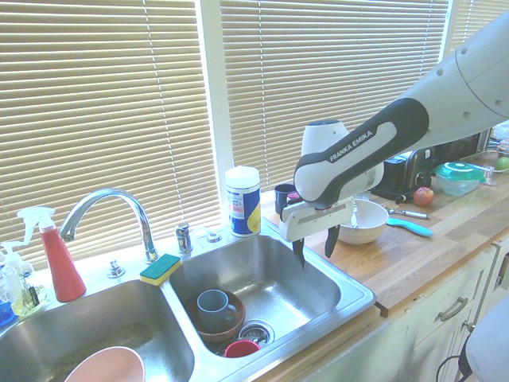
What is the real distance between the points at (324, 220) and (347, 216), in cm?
7.0
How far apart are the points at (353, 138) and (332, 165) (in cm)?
5.7
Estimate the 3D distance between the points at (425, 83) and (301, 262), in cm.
47.8
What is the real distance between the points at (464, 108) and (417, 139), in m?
0.060
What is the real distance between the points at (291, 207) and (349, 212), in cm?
17.0
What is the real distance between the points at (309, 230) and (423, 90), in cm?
39.1
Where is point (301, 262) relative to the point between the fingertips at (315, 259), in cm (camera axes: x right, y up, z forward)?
-4.1, 0.2, -3.6
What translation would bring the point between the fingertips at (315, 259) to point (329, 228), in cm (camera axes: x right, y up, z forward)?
3.2, 8.0, -1.5
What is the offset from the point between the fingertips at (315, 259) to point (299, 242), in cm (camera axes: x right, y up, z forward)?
-4.9, 5.5, -6.7
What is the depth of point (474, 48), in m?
0.361
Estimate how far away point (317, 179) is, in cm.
52.3
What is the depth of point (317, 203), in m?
0.543
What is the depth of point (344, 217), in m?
0.758
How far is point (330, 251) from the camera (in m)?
0.791
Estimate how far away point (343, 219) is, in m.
0.757
